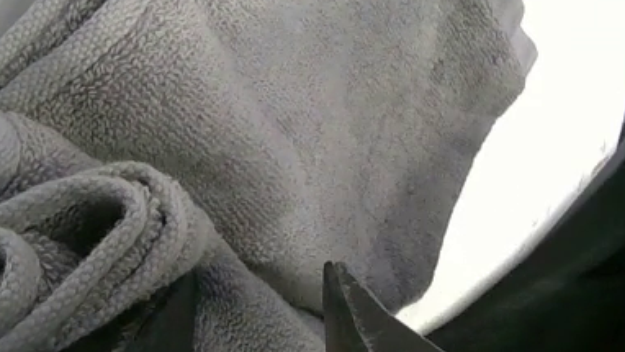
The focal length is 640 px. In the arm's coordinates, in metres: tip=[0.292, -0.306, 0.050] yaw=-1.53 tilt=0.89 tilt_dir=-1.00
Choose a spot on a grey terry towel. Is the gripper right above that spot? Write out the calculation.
Grey terry towel: at (256, 85)
Where the gripper would land: (243, 261)
Gap right in the picture ≈ 0.022 m
Gap up in the picture ≈ 0.034 m
Picture right, in the arm's axes = (cos(yaw), sin(yaw)) = (cos(-1.53), sin(-1.53)) = (0.041, -0.999)
Picture up, in the arm's axes = (-sin(yaw), cos(yaw)) = (0.999, 0.041)
Move = gap right · picture right + gap up · picture up = 0.022 · (0.041, -0.999) + 0.034 · (0.999, 0.041) = (0.035, -0.021) m
Goal = tip + move = (0.292, -0.306) + (0.035, -0.021) = (0.327, -0.327) m
Distance to move = √(0.035² + (-0.021)²) = 0.041 m
Lined up (within 0.02 m)? 0.041 ≥ 0.02, so no
